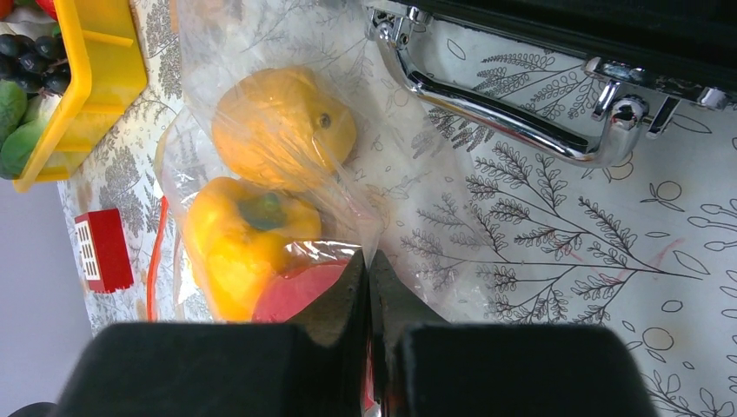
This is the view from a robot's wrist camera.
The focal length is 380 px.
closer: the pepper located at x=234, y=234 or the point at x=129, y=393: The point at x=129, y=393.
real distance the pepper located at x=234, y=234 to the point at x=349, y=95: 9.8 cm.
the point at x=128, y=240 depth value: 45.7 cm.
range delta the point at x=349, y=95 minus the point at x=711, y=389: 8.0 cm.
